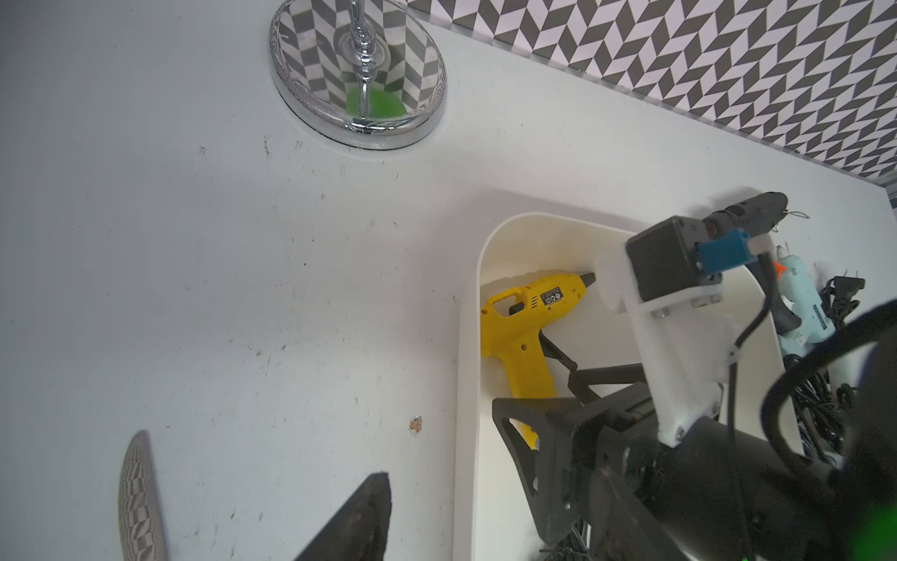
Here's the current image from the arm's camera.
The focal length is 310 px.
The yellow glue gun sits 0.186 metres from the gripper's fingertips.
